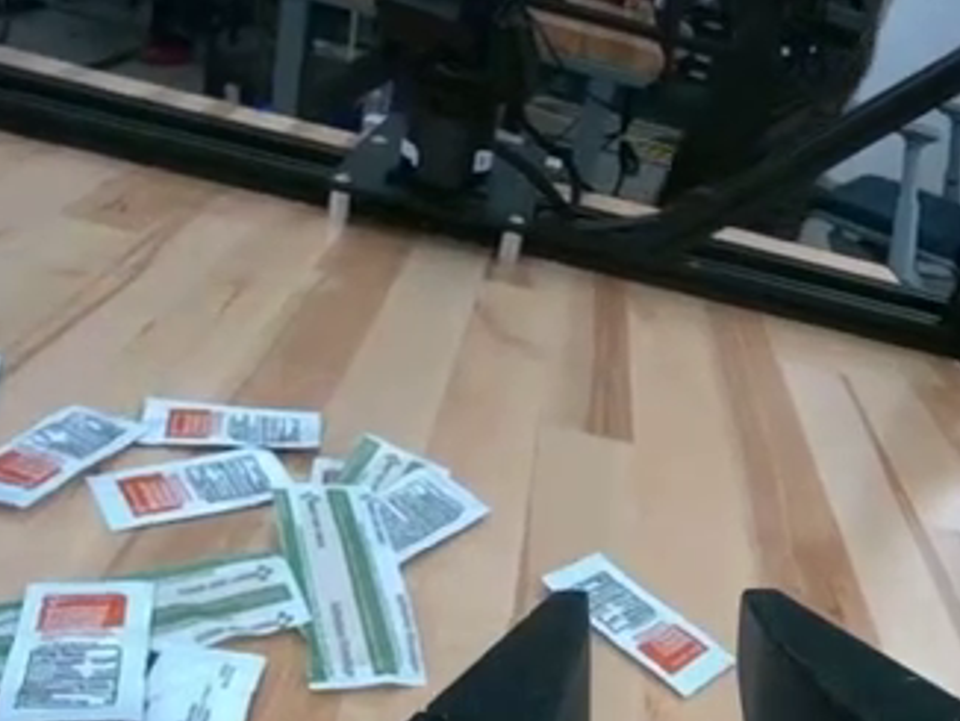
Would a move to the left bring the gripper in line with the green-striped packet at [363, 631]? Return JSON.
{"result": true}
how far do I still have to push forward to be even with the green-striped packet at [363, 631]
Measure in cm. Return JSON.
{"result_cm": 15.5}
